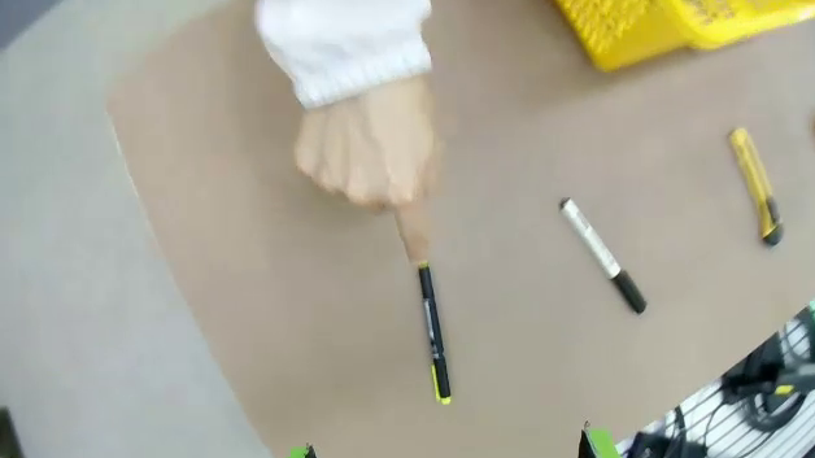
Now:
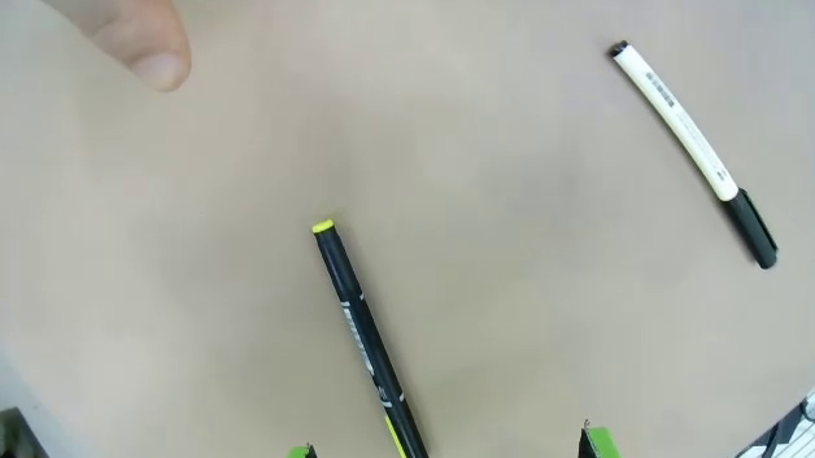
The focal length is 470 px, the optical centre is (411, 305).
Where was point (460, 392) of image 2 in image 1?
[471, 358]
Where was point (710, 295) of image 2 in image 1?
[605, 325]
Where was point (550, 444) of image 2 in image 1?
[515, 399]
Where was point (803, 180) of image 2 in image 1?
[665, 270]
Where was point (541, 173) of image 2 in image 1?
[522, 254]
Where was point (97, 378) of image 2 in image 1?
[263, 325]
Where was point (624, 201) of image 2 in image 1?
[560, 272]
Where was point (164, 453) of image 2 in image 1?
[290, 379]
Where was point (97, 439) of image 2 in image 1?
[242, 367]
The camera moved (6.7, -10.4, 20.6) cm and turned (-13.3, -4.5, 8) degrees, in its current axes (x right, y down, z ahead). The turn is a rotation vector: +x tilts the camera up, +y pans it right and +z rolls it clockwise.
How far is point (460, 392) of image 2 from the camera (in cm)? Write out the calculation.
Match in image 1: (471, 358)
Lens distortion: small
Without the rotation = (471, 358) rotated by (13.3, 4.5, -8) degrees = (508, 237)
Disparity in y = 237 - 392 = -155 px
Pixels from centre = 237 - 305 = -68 px
Depth = (focal length * move down - pixels from centre * move ahead) / disparity = (470 * (-10.4) - (-68) * 20.6) / (-155) = (-4888 - (-1400.8)) / (-155) = -3487.2 / (-155) = 22.5 cm
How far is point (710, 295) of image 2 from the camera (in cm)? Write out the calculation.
Match in image 1: (605, 325)
Lens distortion: too large to triangulate
Depth by eye ~ 20.8 cm
